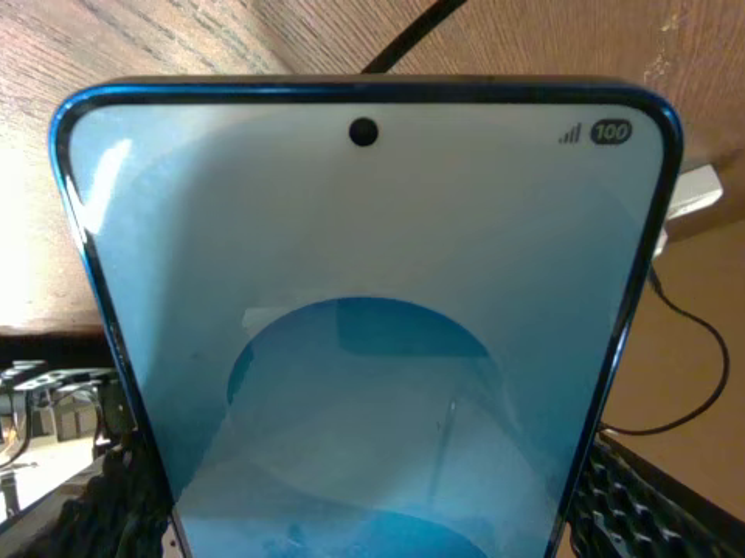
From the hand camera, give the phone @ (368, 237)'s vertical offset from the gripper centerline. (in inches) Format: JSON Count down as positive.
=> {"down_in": -1.9}
